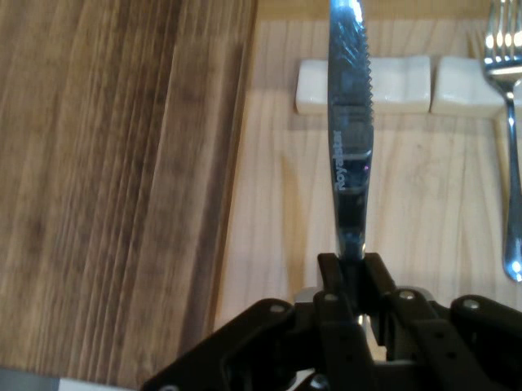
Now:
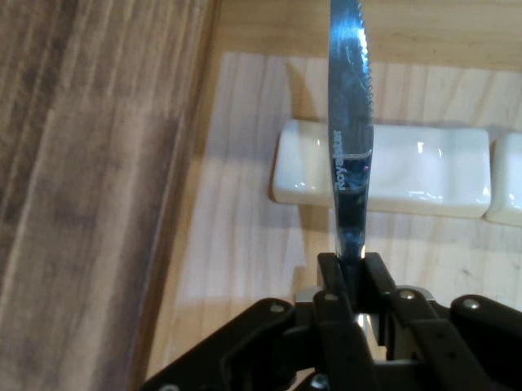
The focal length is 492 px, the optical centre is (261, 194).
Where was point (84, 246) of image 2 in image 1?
[199, 110]
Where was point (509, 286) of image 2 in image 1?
[446, 152]
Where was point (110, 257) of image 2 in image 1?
[213, 113]
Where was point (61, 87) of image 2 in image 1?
[179, 33]
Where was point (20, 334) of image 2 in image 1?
[171, 153]
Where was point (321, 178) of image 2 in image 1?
[326, 93]
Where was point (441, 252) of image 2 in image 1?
[404, 135]
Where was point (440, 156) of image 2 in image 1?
[399, 74]
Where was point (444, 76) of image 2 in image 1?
[404, 26]
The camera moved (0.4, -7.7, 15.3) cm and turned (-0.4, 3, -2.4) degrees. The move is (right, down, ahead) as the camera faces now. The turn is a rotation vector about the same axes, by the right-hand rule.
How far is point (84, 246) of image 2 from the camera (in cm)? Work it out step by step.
In image 1: (199, 110)
Lens distortion: small
Corrected for the turn = (199, 110) rotated by (0.4, -3, 2.4) degrees = (176, 103)
Disparity in y = 103 - 246 = -143 px
Pixels from centre = 103 - 194 = -91 px
Depth = (focal length × move down - pixels from centre × move ahead) / disparity = (492 × (-7.7) - (-91) × 15.3) / (-143) = (-3788.4 - (-1392.3)) / (-143) = -2396.1 / (-143) = 16.8 cm
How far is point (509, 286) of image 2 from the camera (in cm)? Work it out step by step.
In image 1: (446, 152)
Lens distortion: small
Corrected for the turn = (446, 152) rotated by (0.4, -3, 2.4) degrees = (419, 156)
Disparity in y = 156 - 286 = -130 px
Pixels from centre = 156 - 194 = -38 px
Depth = (focal length × move down - pixels from centre × move ahead) / disparity = (492 × (-7.7) - (-38) × 15.3) / (-130) = (-3788.4 - (-581.4)) / (-130) = -3207 / (-130) = 24.7 cm
